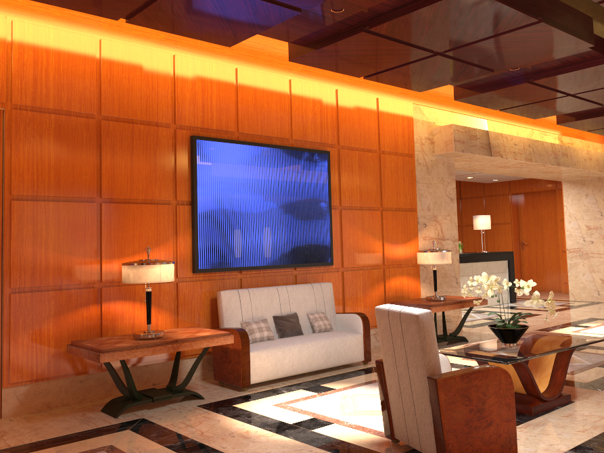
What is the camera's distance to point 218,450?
4.14m

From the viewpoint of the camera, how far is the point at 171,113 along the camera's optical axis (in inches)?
246

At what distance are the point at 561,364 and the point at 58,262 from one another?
14.7ft

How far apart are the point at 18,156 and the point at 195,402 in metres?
2.68

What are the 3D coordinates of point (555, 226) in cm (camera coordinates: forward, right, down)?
(1583, 670, -1)

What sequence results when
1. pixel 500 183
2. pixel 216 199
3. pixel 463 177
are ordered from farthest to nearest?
pixel 500 183 > pixel 463 177 > pixel 216 199

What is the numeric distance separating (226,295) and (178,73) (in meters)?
2.40

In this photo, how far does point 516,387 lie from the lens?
4.95 m

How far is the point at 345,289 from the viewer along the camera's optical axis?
7.76m

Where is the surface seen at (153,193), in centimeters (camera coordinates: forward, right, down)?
(605, -150, -33)

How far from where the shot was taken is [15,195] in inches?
205

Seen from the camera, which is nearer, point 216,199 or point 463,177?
point 216,199

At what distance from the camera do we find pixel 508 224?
16.5 metres

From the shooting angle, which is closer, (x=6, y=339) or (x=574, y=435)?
(x=574, y=435)

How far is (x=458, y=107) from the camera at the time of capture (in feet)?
31.8

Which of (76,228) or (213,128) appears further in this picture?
(213,128)

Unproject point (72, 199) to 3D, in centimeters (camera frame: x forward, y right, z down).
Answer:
(554, -212, -25)

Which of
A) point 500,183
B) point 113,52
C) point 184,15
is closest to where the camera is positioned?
point 184,15

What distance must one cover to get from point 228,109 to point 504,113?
596 centimetres

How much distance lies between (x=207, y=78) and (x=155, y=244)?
6.33 feet

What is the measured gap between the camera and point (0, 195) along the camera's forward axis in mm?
5161

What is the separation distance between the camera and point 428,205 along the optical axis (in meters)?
9.07

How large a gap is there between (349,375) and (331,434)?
1993mm
